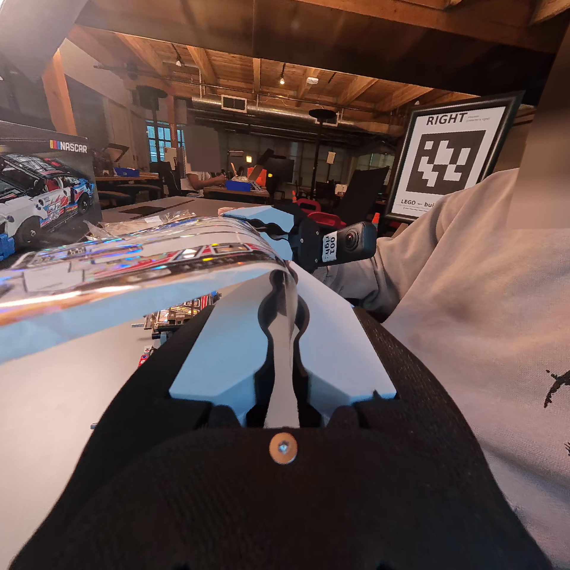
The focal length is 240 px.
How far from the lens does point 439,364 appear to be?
27.9 cm

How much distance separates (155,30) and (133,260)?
4916mm

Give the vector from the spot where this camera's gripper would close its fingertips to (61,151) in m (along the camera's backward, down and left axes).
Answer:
(-0.387, -0.287, 0.503)

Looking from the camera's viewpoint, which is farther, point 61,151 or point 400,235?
point 61,151

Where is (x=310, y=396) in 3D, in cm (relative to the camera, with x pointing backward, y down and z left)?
(-7.3, 3.4, -0.8)

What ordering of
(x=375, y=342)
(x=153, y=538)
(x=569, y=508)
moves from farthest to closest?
(x=569, y=508) → (x=375, y=342) → (x=153, y=538)

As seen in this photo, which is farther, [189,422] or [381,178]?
[381,178]

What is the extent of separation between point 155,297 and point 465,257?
0.369 meters

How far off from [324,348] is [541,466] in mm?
243

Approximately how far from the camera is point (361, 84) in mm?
4859

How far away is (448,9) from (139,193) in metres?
4.703

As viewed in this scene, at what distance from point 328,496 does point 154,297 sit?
7.1 cm

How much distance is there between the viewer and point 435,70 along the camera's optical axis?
3543 millimetres

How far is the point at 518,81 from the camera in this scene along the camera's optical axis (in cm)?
354.9

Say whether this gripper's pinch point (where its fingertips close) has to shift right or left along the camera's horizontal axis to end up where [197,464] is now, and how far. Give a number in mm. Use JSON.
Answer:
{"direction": "left", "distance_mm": 17}

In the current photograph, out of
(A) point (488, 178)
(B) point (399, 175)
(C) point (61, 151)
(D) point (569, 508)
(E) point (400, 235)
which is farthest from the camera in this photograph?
(B) point (399, 175)

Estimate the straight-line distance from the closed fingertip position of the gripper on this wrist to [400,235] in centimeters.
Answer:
37.7

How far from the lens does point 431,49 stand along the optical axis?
3325 mm

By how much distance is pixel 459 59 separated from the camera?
3.406 meters

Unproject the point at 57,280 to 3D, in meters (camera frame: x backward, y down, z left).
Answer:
(-0.093, -0.002, 0.089)

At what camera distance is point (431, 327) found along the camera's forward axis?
0.315 m

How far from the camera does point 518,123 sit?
177.68 inches

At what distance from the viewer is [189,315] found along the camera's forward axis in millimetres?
263

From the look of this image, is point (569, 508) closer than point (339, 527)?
No

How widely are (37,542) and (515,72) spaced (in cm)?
572.8

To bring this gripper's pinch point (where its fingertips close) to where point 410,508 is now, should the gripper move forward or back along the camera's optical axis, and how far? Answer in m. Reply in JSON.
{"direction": "back", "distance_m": 0.110}

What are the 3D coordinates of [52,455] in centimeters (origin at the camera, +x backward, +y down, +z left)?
(-18.8, 13.4, 18.3)
